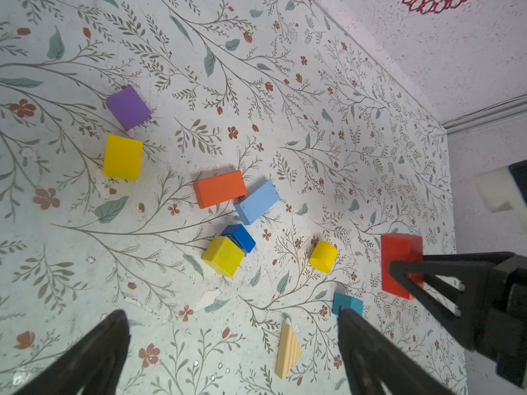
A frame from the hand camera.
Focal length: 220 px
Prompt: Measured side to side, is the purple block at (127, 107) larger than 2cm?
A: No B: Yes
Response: B

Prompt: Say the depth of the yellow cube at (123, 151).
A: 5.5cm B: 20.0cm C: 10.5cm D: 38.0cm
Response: B

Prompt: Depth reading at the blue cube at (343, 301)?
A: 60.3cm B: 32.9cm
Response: B

